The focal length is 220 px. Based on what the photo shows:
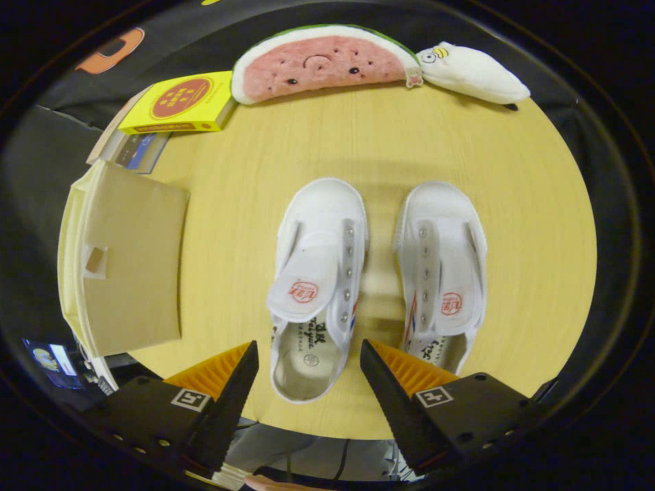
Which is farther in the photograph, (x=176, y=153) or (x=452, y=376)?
(x=176, y=153)

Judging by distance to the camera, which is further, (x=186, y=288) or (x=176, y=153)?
(x=176, y=153)

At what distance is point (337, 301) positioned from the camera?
16.6cm

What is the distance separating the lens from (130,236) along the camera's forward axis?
0.614 ft

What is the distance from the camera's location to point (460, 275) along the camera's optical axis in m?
0.153

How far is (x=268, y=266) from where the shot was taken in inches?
9.73

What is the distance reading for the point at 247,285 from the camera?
0.818 ft

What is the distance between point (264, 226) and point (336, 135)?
0.552 ft

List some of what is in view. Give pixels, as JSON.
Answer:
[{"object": "watermelon slice", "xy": [320, 65]}, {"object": "white plush", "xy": [474, 71]}]

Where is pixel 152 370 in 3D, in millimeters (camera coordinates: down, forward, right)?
(313, 277, -375)

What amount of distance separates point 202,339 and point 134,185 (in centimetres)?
26.3

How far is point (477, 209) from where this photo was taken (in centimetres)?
21.0

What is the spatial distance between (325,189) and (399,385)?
19.5 centimetres

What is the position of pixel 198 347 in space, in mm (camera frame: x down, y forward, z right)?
(176, 254, -192)

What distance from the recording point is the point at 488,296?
19.2cm

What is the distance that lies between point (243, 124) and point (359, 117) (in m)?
0.191

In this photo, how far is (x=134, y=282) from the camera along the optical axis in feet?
0.627

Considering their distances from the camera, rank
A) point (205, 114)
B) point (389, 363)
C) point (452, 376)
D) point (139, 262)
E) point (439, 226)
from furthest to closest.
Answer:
1. point (205, 114)
2. point (139, 262)
3. point (439, 226)
4. point (389, 363)
5. point (452, 376)
